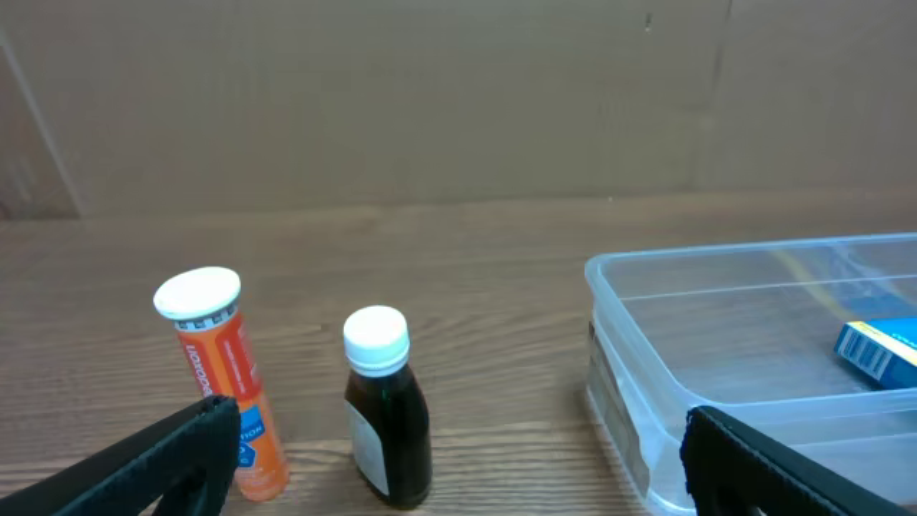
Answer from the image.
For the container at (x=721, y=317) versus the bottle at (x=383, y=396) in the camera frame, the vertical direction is up.
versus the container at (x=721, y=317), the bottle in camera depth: closer
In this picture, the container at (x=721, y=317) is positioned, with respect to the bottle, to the right.
